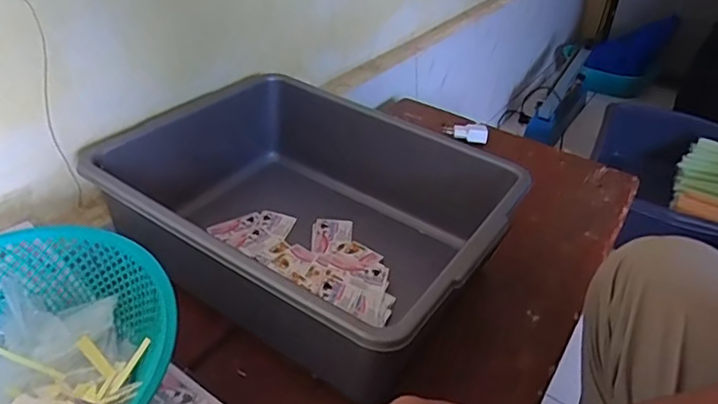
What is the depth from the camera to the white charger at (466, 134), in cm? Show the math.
Edge pixels: (442, 130), (488, 135)
Physical size across the line of sight ~ 7.5 cm
Apparent size = sqrt((488 - 442)**2 + (135 - 130)**2) = 46 px
Focal length ~ 580 px
Depth = focal length * physical size / apparent size = 580 * 7.5 / 46 = 94.6 cm
